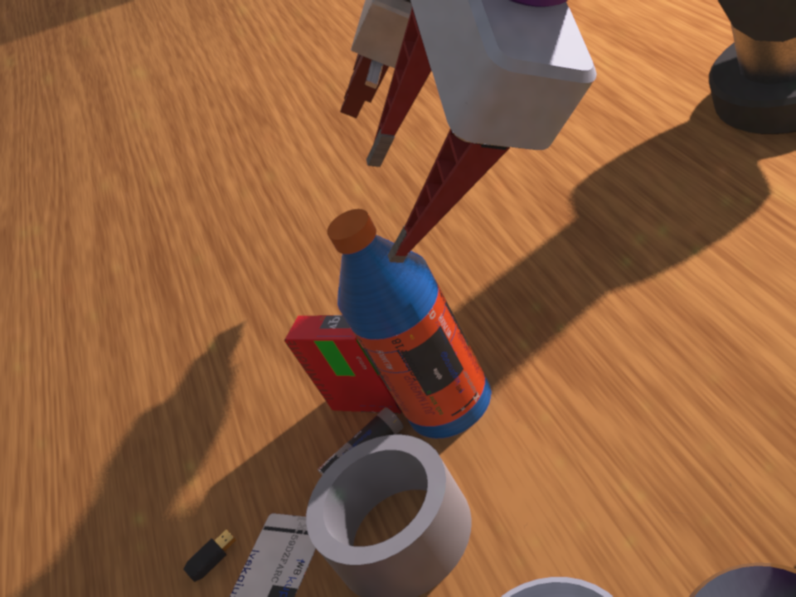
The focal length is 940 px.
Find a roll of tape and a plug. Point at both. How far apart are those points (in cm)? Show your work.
Roll of tape: pixel (369, 486), depth: about 67.3 cm
Plug: pixel (208, 556), depth: about 70.1 cm
Offset across the image: about 13.4 cm
Depth offset = 70.1 - 67.3 = 2.8 cm
Distance = sqrt(offset across the image^2 + depth offset^2) = sqrt(13.4^2 + 2.8^2) = 13.7 cm
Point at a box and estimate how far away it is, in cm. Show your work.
Location: (338, 365)
Edges: (305, 315), (365, 411)
Apparent size = sqrt((365 - 305)^2 + (411 - 315)^2) = 113 px
Real size: about 9.3 cm
Distance = focal length * real size / apparent size = 940 * 9.3 / 113 = 77.4 cm
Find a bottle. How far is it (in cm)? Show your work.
Location: (407, 331)
Edges: (362, 346), (444, 297)
Apparent size = sqrt((444 - 362)^2 + (346 - 297)^2) = 96 px
Real size: about 6.6 cm
Distance = focal length * real size / apparent size = 940 * 6.6 / 96 = 64.6 cm
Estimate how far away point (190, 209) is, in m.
1.130
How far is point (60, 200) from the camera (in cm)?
130.3
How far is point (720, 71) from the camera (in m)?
0.835
